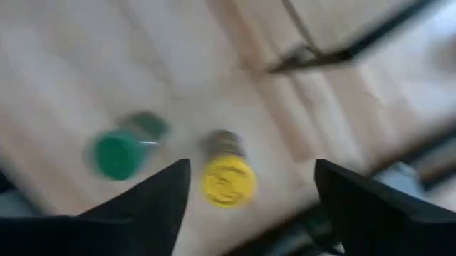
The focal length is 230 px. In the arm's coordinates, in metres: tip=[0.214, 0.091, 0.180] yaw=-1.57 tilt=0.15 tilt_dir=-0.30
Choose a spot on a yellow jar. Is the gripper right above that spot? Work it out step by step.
Yellow jar: pixel (228, 179)
Where the gripper would land: (233, 111)
Offset right in the picture ≈ -0.010 m
Offset up in the picture ≈ -0.045 m
Picture right, in the arm's axes = (cos(yaw), sin(yaw)) = (cos(-1.57), sin(-1.57)) = (0.001, -1.000)
Picture up, in the arm's axes = (-sin(yaw), cos(yaw)) = (1.000, 0.001)
Move = offset right · picture right + offset up · picture up = -0.010 · (0.001, -1.000) + (-0.045) · (1.000, 0.001) = (-0.045, 0.010) m
Target = tip + move = (0.214, 0.091) + (-0.045, 0.010) = (0.169, 0.101) m
Length of the move = √((-0.045)² + 0.010²) = 0.046 m
Lined up (within 0.02 m)? 0.046 ≥ 0.02, so no
